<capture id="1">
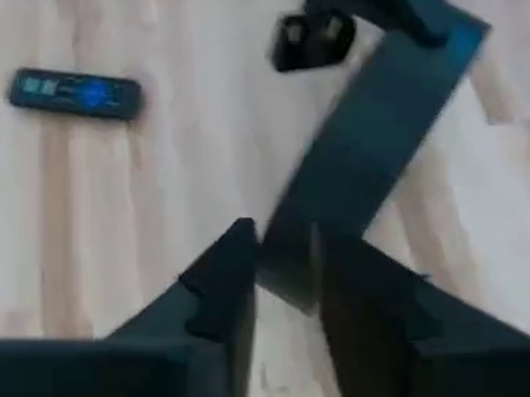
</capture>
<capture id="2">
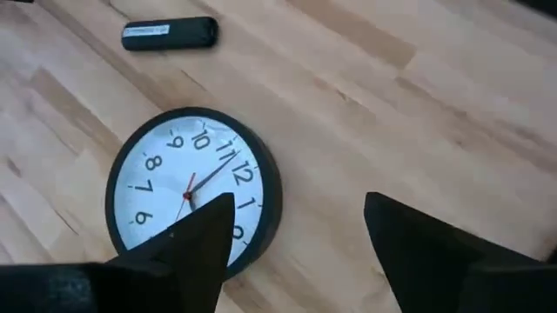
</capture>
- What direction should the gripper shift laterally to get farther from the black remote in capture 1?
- Right
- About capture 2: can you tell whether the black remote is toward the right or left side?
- Left
